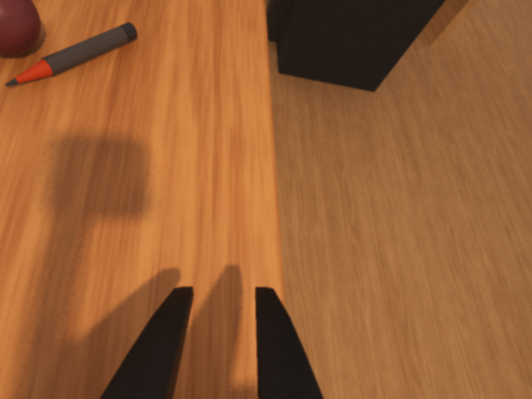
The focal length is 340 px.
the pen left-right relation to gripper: Left
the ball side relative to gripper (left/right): Left
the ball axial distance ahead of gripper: 4 inches
